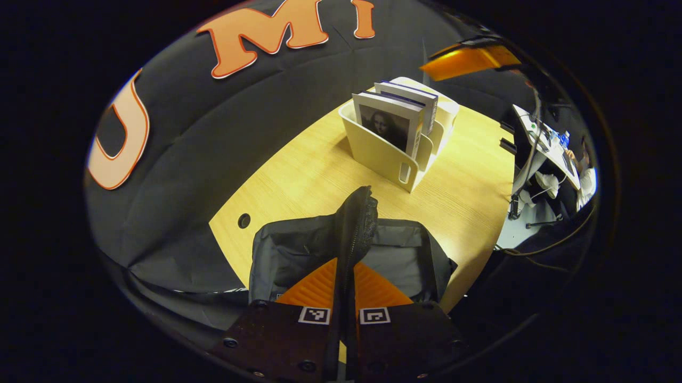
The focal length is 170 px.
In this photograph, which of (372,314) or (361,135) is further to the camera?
(361,135)

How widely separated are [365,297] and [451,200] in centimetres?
42.8

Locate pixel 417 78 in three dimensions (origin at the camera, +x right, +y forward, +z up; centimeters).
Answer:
(44.1, 67.7, 75.2)

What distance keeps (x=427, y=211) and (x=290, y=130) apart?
545 mm

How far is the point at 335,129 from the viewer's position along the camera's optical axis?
60.9 centimetres

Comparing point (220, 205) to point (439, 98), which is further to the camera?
point (220, 205)

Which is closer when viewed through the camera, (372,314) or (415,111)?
(372,314)

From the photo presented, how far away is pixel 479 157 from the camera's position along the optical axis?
17.40 inches

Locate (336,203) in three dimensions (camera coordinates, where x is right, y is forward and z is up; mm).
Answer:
(-11, 449, -25)

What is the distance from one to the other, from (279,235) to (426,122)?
1.498 feet

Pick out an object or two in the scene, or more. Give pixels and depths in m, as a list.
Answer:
- black schoolbag (405, 255): 0.330 m
- cream bookshelf (381, 153): 0.380 m
- wooden tabletop (319, 176): 0.507 m

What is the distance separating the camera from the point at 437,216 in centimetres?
38.3

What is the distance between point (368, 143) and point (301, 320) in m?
0.394

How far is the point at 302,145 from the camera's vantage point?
23.40 inches

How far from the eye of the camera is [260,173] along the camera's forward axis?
0.563 metres

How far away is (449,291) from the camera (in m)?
0.280

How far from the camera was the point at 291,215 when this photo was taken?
17.86 inches

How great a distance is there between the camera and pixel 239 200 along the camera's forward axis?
20.56 inches
